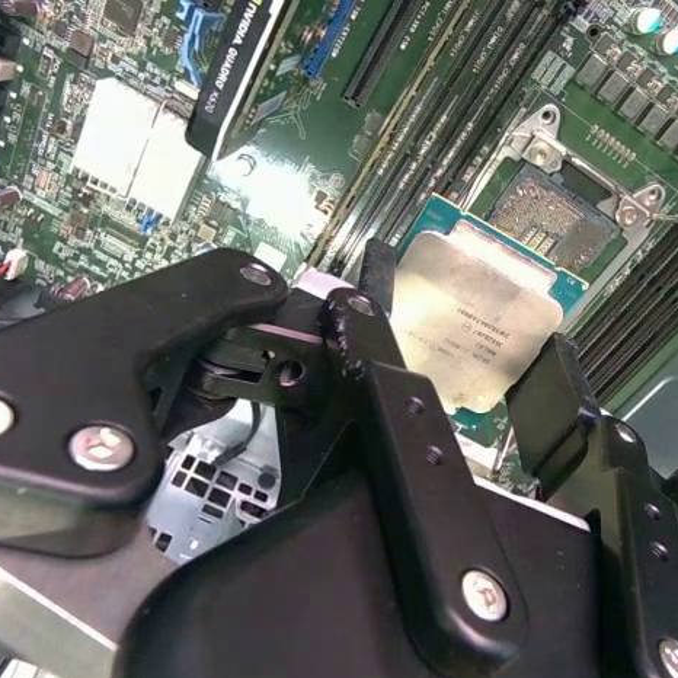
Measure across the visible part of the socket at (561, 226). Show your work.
Actual size ≈ 5.3 cm
Endpoints: (504, 189), (603, 253)
Size in pixels = √((603 - 504)² + (253 - 189)²) = 118 px
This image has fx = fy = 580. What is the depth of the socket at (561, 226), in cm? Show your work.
Distance = focal length × actual size / size in pixels = 580 × 5.3 / 118 = 26.1 cm
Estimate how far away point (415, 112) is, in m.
0.228
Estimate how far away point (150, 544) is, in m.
0.063
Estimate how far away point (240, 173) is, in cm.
24.3
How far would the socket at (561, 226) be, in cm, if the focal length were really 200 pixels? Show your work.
Distance = focal length × actual size / size in pixels = 200 × 5.3 / 118 = 9.0 cm
